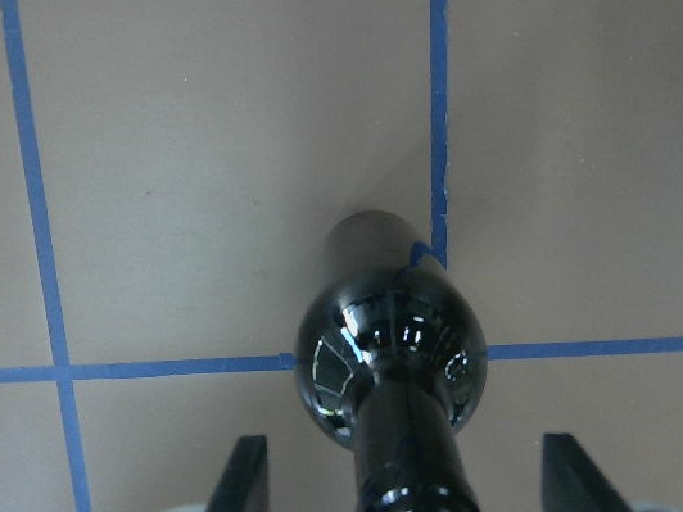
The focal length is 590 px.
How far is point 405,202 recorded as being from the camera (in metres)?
0.356

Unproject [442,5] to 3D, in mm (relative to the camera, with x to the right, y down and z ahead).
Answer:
(57, -141, 330)

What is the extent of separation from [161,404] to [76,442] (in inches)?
2.48

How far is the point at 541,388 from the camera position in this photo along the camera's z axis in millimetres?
384

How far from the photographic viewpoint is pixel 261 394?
1.272 feet

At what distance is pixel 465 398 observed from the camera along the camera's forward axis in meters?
0.208

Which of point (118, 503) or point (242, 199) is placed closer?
point (242, 199)

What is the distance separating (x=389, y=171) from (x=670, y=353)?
0.713ft

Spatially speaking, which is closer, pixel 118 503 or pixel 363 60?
pixel 363 60

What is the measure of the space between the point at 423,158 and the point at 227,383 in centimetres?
18.8

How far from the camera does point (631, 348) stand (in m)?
0.377

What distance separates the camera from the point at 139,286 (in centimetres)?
37.1

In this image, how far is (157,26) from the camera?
335 millimetres

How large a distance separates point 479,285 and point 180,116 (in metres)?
0.207

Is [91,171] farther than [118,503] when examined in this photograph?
No

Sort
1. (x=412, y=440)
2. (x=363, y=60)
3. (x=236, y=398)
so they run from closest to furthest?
(x=412, y=440)
(x=363, y=60)
(x=236, y=398)

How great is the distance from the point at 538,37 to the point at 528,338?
18.2cm

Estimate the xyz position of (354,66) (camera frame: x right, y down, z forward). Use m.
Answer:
(0.008, -0.109, 0.338)

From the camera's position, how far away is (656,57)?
0.335 metres

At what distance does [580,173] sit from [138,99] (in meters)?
0.264

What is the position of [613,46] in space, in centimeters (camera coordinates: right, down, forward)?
(15.6, -12.0, 33.4)

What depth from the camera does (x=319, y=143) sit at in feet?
1.145

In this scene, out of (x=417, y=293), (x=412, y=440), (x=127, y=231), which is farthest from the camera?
(x=127, y=231)
